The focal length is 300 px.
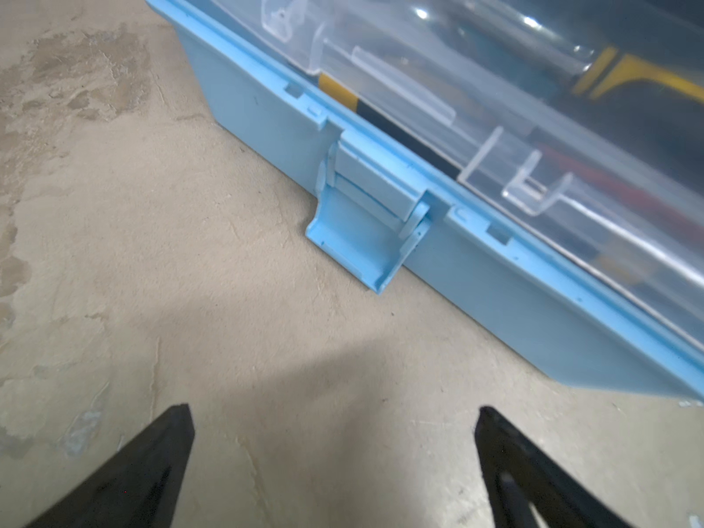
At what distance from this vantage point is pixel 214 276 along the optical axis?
14.6 centimetres

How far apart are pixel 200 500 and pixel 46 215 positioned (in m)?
0.156

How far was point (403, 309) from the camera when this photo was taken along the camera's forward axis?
153 mm

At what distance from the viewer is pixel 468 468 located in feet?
0.442

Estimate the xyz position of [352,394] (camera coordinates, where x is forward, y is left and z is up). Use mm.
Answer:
(138, 1, -56)

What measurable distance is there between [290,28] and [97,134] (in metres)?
0.151

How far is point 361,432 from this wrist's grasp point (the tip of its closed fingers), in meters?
0.045

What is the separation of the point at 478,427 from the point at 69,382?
16.9 centimetres

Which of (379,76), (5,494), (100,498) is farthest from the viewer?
(5,494)

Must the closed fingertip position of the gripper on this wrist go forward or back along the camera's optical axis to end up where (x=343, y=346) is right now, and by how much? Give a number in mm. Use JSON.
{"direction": "forward", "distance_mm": 49}

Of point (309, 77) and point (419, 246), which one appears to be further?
point (419, 246)

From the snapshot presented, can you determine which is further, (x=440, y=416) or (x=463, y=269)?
(x=440, y=416)

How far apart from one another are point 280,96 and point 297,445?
0.431 ft

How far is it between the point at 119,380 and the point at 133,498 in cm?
7.9

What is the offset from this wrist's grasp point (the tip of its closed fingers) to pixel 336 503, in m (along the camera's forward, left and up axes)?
(0.029, -0.001, -0.044)

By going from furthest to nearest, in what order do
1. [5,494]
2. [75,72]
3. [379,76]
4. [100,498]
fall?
[75,72], [5,494], [379,76], [100,498]

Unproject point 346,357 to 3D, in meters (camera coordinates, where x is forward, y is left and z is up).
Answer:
(0.143, 0.004, -0.041)

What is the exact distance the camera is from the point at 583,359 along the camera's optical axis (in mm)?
118

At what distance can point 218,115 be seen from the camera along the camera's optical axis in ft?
0.541

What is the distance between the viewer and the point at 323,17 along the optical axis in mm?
88

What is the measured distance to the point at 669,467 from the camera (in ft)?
0.477

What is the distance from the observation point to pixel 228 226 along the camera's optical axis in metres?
0.156

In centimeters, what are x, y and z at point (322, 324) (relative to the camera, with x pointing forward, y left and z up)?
(14.6, 1.5, -2.7)

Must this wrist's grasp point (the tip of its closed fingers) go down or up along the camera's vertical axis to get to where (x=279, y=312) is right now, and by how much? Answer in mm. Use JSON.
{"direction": "up", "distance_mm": 26}

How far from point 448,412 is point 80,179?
0.740 ft

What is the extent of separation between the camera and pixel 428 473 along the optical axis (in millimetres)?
132

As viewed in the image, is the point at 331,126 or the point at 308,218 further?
the point at 308,218
